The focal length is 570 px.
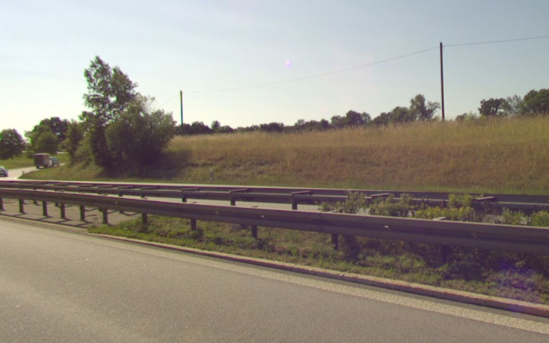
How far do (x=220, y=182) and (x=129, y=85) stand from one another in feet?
85.0

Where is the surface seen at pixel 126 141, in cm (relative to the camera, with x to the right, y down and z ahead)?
(-1311, -271, 5404)

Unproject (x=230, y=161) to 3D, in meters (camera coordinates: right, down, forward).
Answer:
(-3.34, -0.76, 45.39)

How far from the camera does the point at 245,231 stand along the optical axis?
10.9 m

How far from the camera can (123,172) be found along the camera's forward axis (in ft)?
190

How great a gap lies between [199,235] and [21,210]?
11919mm

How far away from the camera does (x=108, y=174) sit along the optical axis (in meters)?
60.7

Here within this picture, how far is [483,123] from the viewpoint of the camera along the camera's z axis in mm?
35600

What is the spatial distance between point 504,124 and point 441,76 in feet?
27.1

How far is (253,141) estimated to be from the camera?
55.4 meters

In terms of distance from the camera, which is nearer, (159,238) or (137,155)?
(159,238)

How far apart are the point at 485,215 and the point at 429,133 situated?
2899cm

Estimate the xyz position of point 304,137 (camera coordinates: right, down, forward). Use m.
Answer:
(2.69, -2.86, 49.84)

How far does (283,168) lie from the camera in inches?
1567

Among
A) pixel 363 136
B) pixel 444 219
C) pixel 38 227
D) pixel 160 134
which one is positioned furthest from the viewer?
pixel 160 134

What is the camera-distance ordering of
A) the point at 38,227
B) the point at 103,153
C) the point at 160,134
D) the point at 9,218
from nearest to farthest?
the point at 38,227 < the point at 9,218 < the point at 160,134 < the point at 103,153

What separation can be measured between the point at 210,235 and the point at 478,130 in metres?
25.3

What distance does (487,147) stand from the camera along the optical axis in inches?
1163

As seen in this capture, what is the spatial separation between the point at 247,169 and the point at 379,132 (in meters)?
10.3

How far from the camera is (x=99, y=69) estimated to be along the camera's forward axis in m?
61.5

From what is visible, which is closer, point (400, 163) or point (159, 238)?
point (159, 238)

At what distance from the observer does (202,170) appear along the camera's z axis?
47471mm

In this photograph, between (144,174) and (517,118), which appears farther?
(144,174)
